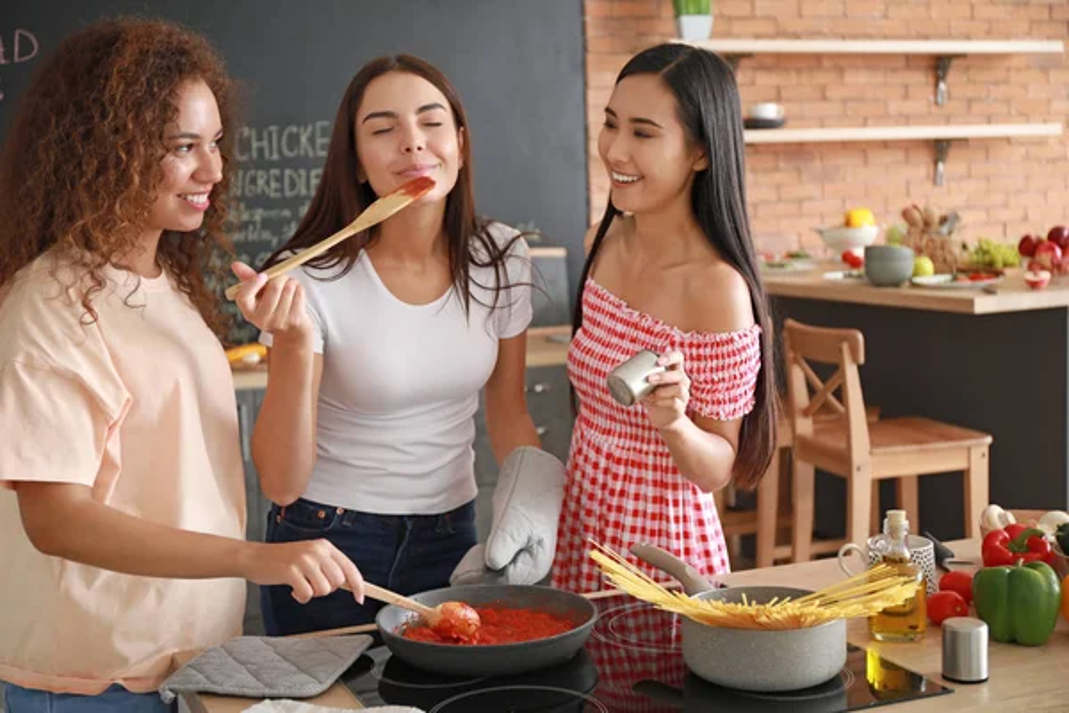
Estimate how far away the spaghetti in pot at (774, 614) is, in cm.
156.2
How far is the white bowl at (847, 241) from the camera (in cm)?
531.2
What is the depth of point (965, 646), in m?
1.555
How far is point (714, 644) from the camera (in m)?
1.506
